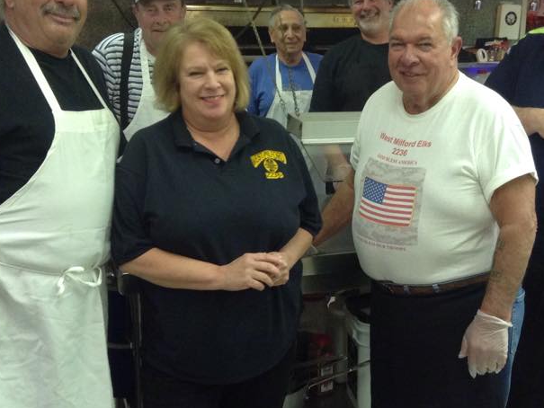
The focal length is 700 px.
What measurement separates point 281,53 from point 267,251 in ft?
6.00

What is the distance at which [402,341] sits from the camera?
158cm

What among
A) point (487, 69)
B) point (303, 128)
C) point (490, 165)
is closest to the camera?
point (490, 165)

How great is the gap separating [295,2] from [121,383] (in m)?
2.79

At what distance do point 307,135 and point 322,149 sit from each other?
8cm

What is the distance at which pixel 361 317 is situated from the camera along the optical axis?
218 centimetres

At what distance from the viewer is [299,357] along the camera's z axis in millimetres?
2352

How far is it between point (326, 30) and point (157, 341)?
2.81 metres

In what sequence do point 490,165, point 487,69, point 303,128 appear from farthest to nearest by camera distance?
point 487,69 → point 303,128 → point 490,165

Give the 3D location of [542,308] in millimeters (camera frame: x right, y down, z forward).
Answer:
(726, 282, 1834)

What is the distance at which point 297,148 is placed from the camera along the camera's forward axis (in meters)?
1.59

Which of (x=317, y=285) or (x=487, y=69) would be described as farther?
(x=487, y=69)

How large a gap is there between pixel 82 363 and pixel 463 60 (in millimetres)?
3411

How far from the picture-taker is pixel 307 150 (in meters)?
1.96

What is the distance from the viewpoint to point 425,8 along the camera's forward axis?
1449mm

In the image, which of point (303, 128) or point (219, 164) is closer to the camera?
point (219, 164)

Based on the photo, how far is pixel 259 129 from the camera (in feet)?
5.05

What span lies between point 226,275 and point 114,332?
0.79 metres

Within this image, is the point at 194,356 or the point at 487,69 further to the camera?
the point at 487,69

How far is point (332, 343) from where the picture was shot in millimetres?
2416

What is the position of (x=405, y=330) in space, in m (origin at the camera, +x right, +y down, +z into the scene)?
(0.30, 0.28, 1.56)

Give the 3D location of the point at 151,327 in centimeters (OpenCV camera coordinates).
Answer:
(-26, 26, 154)

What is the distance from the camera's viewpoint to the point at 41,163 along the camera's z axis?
1403mm
